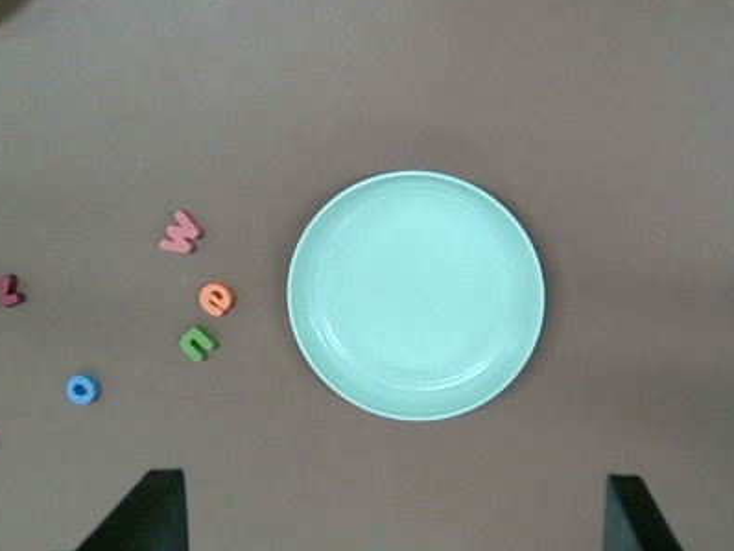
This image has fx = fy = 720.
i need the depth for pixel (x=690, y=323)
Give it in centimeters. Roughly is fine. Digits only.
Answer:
54
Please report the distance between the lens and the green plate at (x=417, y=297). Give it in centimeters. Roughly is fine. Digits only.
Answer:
57
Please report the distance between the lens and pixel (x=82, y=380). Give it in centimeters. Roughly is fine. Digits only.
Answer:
64
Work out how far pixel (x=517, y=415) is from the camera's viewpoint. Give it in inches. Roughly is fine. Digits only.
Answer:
23
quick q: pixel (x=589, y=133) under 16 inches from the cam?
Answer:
nope
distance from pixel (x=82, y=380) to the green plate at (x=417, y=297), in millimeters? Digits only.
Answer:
296
